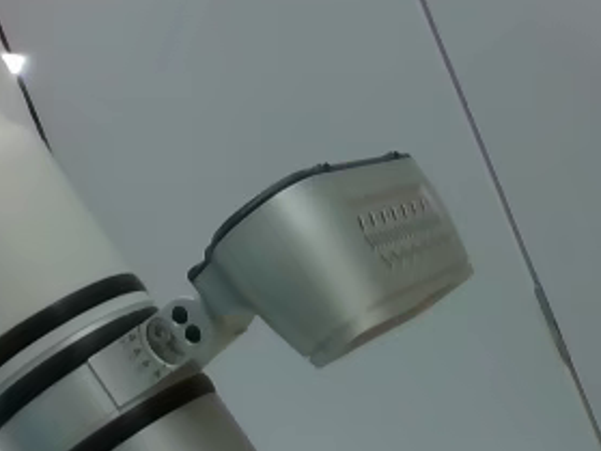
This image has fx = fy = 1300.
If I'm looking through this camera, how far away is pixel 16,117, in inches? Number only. 42.1
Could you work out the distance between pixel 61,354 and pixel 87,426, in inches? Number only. 0.8
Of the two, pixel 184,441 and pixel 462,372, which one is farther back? pixel 462,372
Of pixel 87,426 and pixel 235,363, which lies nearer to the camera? pixel 87,426
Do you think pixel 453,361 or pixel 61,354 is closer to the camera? pixel 61,354
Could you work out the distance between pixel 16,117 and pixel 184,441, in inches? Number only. 29.2
